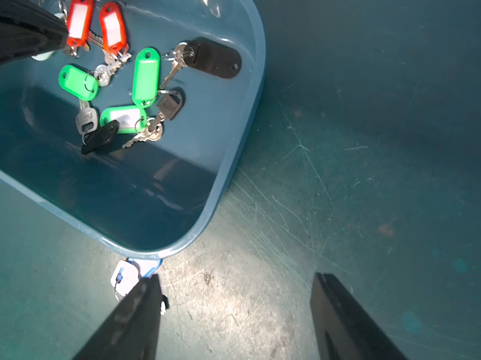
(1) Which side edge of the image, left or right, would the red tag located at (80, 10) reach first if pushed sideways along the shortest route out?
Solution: left
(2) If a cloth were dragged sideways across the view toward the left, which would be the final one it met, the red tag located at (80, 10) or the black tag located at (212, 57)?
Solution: the red tag
